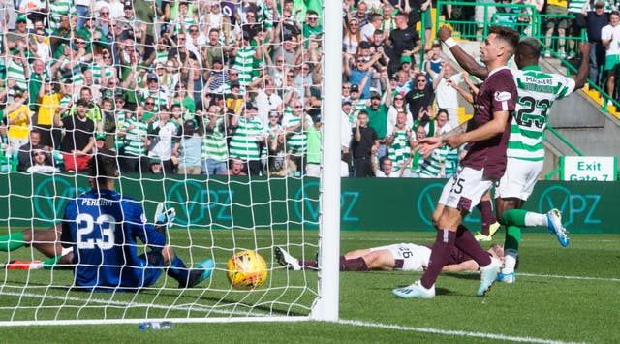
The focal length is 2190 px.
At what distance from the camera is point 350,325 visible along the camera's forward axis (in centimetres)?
1323

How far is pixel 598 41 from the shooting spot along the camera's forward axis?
4609cm

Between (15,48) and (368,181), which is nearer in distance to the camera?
(15,48)

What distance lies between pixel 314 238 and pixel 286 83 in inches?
387

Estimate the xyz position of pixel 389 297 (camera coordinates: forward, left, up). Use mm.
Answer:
(16281, -595, -930)

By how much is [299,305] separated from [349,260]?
5034mm

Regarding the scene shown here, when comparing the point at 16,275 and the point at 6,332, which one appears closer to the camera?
the point at 6,332

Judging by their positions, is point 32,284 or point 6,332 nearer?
point 6,332

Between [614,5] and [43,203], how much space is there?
19.1m

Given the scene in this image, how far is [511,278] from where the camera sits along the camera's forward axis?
19016mm

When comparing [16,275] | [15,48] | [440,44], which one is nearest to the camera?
[16,275]

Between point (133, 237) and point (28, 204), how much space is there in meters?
18.7

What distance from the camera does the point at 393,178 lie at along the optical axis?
38187 millimetres

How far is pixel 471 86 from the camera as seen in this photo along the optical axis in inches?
850

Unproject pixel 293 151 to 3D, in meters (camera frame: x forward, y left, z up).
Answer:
(30.27, 0.23, 0.28)

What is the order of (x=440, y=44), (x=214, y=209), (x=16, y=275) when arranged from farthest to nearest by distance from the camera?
1. (x=440, y=44)
2. (x=214, y=209)
3. (x=16, y=275)

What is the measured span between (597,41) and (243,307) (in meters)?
32.0

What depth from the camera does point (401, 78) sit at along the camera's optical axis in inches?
1612

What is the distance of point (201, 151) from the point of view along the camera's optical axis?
3061 centimetres

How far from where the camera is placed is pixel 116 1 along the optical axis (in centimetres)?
2806

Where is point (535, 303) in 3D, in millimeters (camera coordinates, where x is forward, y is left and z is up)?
(15898, -1637, -957)

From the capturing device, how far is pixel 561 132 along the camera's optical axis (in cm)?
4644

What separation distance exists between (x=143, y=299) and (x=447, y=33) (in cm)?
431
